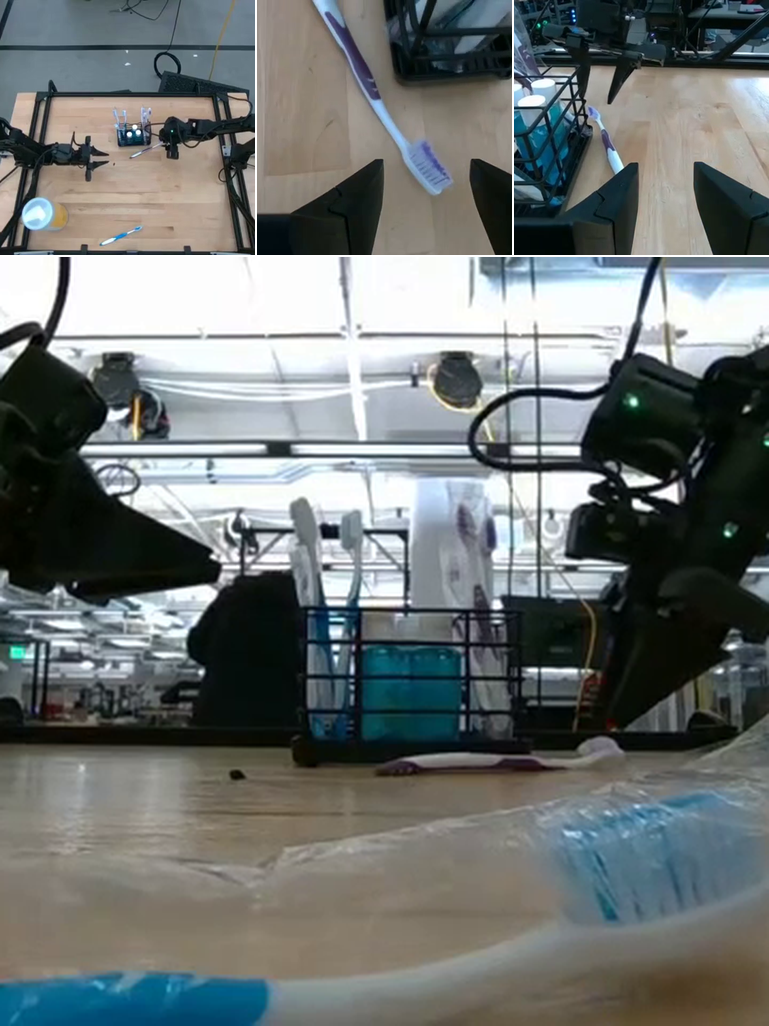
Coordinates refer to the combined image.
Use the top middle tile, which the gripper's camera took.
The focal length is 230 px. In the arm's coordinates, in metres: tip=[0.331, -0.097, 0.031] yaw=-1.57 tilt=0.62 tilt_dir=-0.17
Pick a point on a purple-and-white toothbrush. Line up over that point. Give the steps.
Purple-and-white toothbrush: at (379, 106)
Spot straight below the gripper: (417, 170)
Error right in the picture ~ -0.024 m
Error up in the picture ~ 0.039 m
Picture right, in the arm's axes = (cos(yaw), sin(yaw)) = (cos(-1.57), sin(-1.57)) = (0.001, -1.000)
Picture up, in the arm's axes = (-sin(yaw), cos(yaw)) = (1.000, 0.001)
Move = error right * picture right + error up * picture up = -0.024 * (0.001, -1.000) + 0.039 * (1.000, 0.001) = (0.039, 0.024) m
Target = tip + move = (0.331, -0.097) + (0.039, 0.024) = (0.370, -0.073) m
Distance to move = sqrt(0.039**2 + 0.024**2) = 0.046 m
Lined up to begin with (within 0.02 m)? 0.046 >= 0.02, so no
